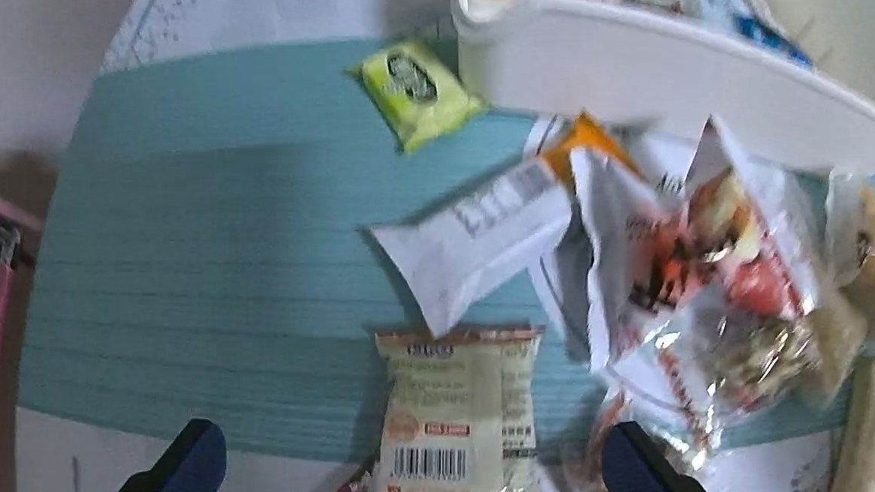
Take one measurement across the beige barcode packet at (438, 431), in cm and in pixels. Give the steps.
Actual size ≈ 5.6 cm
Edge pixels: (382, 432), (534, 430)
Size in the image = √((534 − 382)² + (432 − 430)²) = 152 px
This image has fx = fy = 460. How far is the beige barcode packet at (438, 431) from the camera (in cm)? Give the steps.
Distance from the camera = focal length × actual size ÷ size in the image = 460 × 5.6 ÷ 152 = 16.9 cm
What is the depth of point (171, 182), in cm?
21.9
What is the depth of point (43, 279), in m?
0.208
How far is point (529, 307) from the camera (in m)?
0.194
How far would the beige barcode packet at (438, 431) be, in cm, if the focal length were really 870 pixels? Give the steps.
Distance from the camera = focal length × actual size ÷ size in the image = 870 × 5.6 ÷ 152 = 32.1 cm
